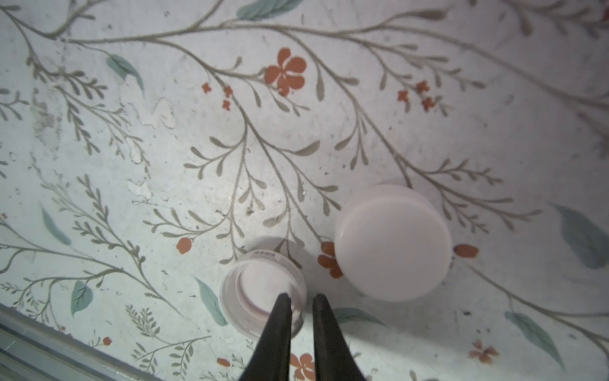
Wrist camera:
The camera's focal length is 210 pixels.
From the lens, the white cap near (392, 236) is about 8 cm away.
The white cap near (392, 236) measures 4 cm across.
